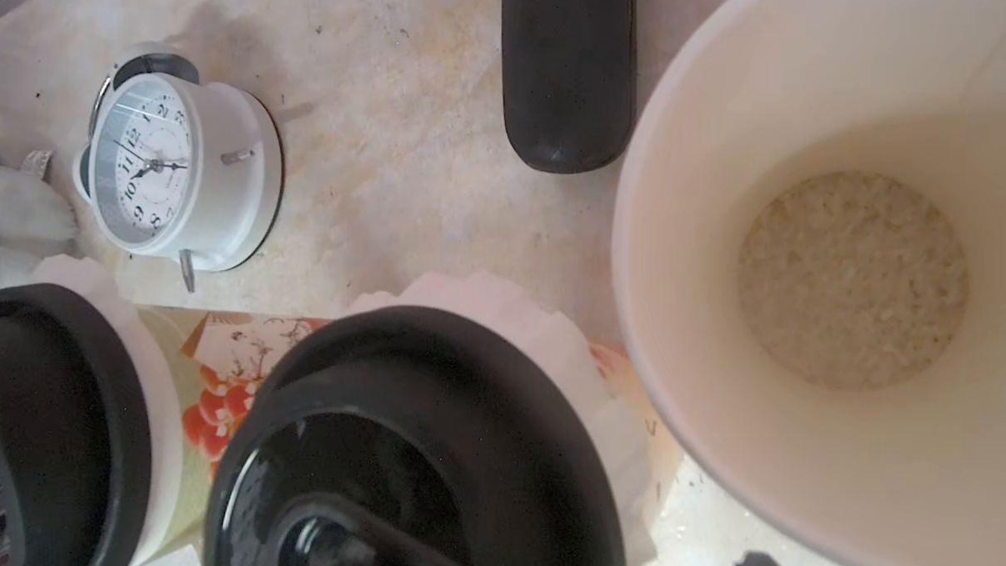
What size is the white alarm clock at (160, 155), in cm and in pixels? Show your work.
Actual span ≈ 13.2 cm
Edges: (92, 113), (271, 224)
Span in pixels = sqrt((271 - 92)^2 + (224 - 113)^2) = 211 px
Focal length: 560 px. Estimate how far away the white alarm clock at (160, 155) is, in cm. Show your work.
Depth = focal length * actual span / span in pixels = 560 * 13.2 / 211 = 35.0 cm
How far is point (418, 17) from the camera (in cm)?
32.7
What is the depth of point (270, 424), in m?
0.104
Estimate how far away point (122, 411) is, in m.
0.150
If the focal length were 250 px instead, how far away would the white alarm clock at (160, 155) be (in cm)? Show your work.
Depth = focal length * actual span / span in pixels = 250 * 13.2 / 211 = 15.6 cm
